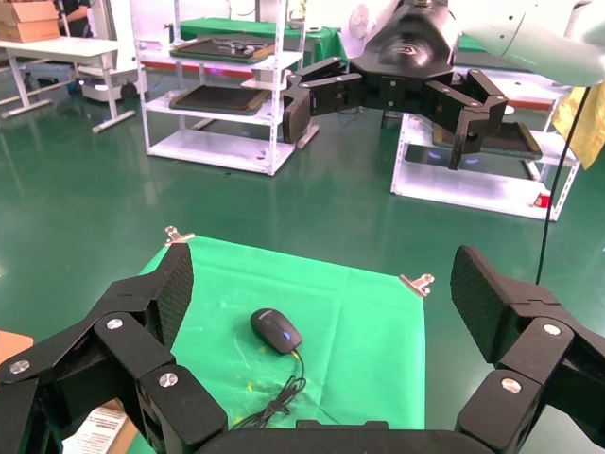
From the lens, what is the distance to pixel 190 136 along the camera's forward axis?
3.038 m

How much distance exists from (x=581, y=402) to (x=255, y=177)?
2.557 meters

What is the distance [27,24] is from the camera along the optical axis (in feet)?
9.505

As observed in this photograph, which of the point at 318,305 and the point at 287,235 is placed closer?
the point at 318,305

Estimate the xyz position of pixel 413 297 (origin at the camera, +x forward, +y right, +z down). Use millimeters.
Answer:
(813, 219, 140)

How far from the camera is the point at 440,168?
2762 mm

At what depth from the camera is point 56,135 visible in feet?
9.843

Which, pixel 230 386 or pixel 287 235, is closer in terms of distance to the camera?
pixel 230 386

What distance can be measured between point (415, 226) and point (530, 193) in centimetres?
88.1

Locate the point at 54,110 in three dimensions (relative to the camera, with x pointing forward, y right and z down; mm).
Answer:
(3408, -2073, -976)

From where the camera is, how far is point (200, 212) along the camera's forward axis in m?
2.240

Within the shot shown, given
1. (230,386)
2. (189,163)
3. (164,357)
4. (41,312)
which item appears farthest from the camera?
(189,163)

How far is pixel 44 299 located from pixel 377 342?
1.501 m

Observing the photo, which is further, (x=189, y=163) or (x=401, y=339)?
(x=189, y=163)

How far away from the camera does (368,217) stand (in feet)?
7.498

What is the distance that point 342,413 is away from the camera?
0.600 metres

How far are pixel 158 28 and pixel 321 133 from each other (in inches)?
60.78

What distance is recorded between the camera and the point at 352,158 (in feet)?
9.560

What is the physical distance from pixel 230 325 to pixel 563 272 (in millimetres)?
1794

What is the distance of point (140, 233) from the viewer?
2058 mm

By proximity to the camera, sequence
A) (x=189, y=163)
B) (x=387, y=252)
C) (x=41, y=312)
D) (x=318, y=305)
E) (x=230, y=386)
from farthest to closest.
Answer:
(x=189, y=163), (x=387, y=252), (x=41, y=312), (x=318, y=305), (x=230, y=386)

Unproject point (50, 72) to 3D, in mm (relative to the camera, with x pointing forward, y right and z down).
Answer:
(4192, -2589, -1589)

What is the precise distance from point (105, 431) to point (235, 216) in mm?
1703
